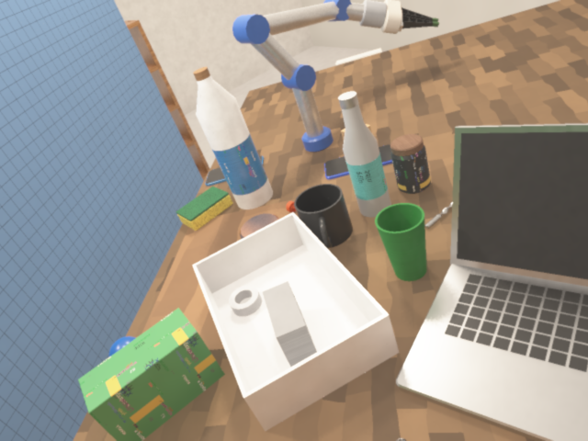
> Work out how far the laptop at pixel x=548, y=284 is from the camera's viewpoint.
Maybe 592 millimeters.
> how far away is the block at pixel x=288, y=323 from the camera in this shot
Estimated at 591 millimeters.
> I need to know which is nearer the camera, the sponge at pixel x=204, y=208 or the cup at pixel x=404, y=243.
It's the cup.
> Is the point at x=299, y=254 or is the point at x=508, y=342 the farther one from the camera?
That would be the point at x=299, y=254.
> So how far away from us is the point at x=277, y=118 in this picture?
The depth is 1371 millimeters.
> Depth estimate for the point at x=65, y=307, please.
I'd estimate 1103 millimeters.
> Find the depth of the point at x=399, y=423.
About 515 millimeters.
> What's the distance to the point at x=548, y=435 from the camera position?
Estimated at 452 millimeters.
